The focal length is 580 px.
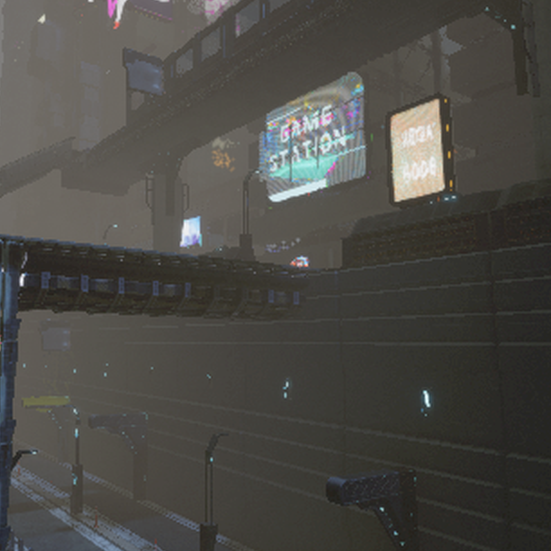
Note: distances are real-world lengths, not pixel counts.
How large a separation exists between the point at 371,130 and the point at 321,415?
21177 mm

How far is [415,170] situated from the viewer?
128 ft

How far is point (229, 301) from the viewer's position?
22.3 meters

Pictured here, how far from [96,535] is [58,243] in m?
16.5

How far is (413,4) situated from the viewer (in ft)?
83.2

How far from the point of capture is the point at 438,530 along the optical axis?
1994cm

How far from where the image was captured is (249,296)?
2270 cm

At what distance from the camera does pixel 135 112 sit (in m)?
39.0

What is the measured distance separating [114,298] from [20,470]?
1054 inches

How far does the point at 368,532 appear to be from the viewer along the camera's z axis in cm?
2177

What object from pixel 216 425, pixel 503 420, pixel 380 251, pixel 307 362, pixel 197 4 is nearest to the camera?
pixel 503 420

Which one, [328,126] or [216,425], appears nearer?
[216,425]

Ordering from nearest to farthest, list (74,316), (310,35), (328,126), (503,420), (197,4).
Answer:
(503,420), (310,35), (328,126), (74,316), (197,4)

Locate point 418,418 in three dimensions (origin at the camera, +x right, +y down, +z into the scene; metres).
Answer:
(4.59, 4.80, 20.87)

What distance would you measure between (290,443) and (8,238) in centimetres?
1475

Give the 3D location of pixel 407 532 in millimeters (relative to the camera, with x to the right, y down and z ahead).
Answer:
(4028, 8245, 19957)

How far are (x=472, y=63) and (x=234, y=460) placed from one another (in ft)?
77.5

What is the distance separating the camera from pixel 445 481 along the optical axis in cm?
1979

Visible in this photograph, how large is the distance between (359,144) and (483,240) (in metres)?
18.6

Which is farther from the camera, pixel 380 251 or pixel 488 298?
pixel 380 251

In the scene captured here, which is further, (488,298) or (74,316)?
(74,316)

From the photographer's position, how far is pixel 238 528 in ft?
89.5

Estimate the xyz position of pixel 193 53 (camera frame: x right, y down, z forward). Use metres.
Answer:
(-5.05, -13.33, 33.79)
